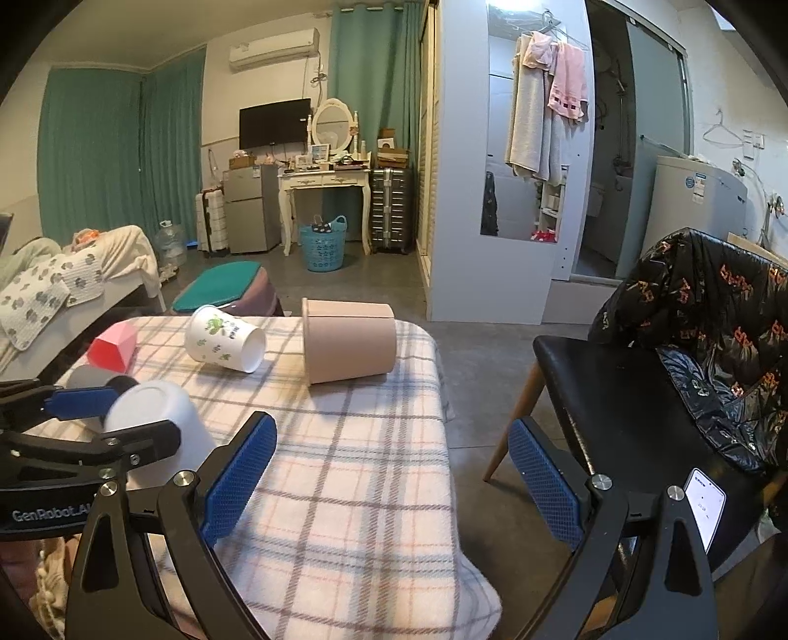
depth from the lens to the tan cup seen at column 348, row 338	27.1 cm
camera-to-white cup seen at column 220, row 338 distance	28.8 cm
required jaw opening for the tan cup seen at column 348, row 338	8.5 cm
